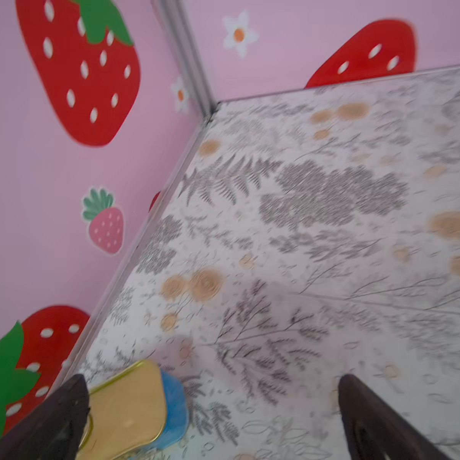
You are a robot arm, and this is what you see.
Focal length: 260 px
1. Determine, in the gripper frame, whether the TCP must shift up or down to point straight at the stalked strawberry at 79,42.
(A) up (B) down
A
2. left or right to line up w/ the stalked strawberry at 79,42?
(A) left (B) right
A
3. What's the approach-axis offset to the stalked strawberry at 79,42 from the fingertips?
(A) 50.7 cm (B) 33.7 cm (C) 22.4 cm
B
